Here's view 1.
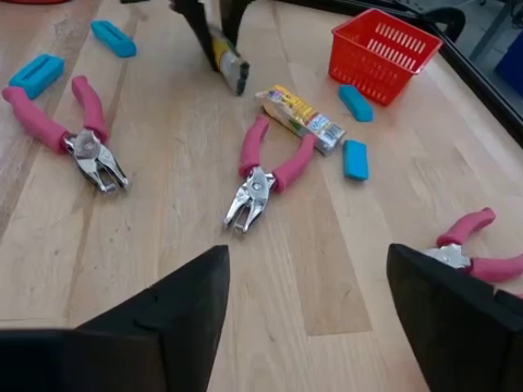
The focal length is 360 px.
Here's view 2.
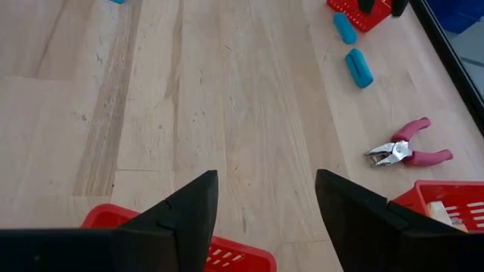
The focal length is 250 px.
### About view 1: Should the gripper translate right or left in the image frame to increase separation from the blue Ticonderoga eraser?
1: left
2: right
2

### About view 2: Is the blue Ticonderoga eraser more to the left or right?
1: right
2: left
1

